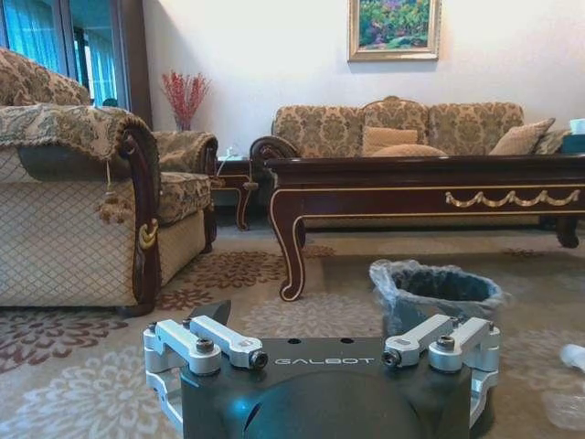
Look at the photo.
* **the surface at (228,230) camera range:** 263 cm.
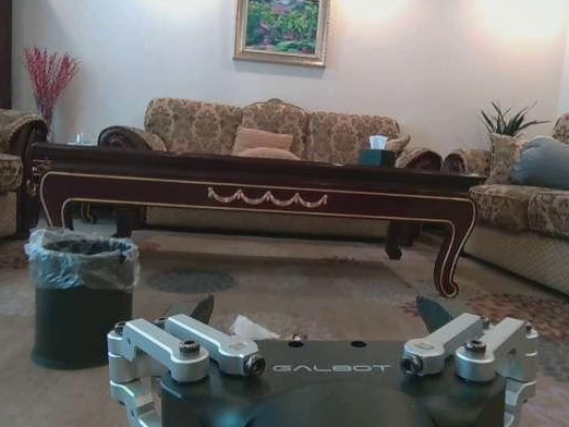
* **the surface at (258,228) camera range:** 286 cm.
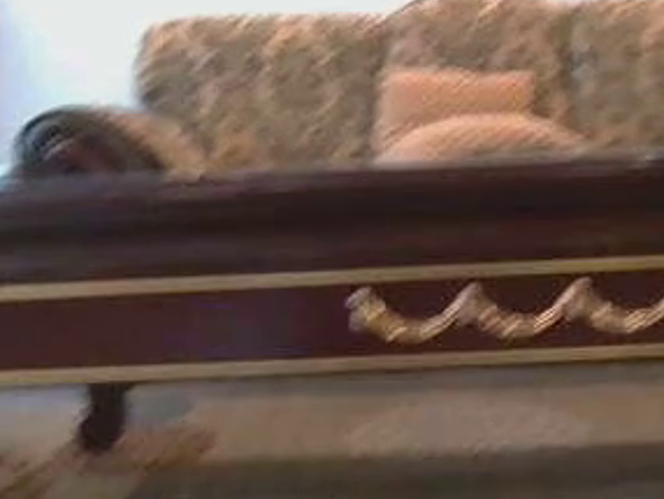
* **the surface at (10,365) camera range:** 96 cm.
